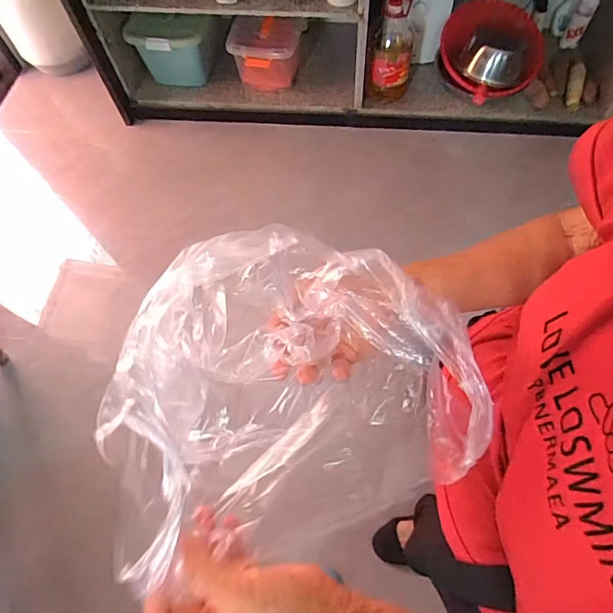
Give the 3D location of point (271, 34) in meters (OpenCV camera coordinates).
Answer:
(-0.114, -0.898, 1.399)

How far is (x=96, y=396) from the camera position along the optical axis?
1.488m

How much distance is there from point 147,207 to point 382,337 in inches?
50.79

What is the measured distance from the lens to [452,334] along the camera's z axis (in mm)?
302

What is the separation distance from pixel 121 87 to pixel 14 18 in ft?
1.559

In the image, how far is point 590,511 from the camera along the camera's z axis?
23.8cm

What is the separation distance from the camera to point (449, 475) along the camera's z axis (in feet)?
1.160

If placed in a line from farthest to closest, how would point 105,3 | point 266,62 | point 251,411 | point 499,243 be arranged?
point 266,62 > point 105,3 > point 499,243 > point 251,411

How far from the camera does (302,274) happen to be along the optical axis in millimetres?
353

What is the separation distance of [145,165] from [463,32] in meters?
1.196

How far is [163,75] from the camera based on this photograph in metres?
1.532

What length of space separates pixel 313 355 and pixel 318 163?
4.286 feet

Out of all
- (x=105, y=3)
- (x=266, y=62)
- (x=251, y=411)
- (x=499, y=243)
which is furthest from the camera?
(x=266, y=62)

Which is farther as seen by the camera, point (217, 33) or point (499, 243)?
point (217, 33)

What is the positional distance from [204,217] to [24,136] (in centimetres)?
72.4

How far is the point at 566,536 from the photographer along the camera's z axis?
0.819ft

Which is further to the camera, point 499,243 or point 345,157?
point 345,157

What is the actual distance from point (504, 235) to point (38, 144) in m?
1.712

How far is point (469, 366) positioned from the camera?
306mm

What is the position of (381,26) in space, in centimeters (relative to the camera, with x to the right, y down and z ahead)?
(25.5, -95.9, 143.0)

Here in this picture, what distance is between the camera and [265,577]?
0.305m

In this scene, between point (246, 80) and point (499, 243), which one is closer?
point (499, 243)

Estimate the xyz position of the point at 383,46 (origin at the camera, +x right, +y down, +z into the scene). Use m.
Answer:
(0.263, -0.888, 1.434)
